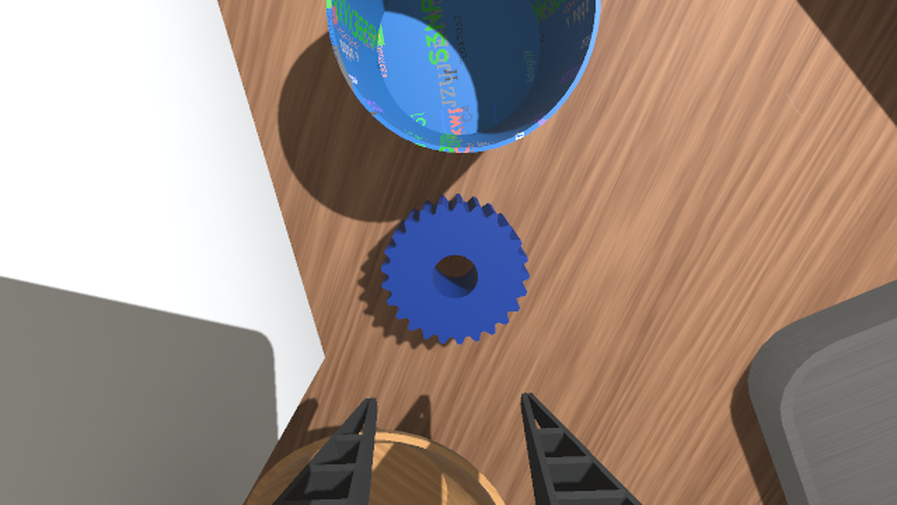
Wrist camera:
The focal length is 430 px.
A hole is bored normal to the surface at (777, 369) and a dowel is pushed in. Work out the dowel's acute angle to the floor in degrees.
0

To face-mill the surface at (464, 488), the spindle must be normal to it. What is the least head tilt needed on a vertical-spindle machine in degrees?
45

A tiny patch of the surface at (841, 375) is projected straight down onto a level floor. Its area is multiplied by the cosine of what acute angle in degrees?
0

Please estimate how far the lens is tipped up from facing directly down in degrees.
15

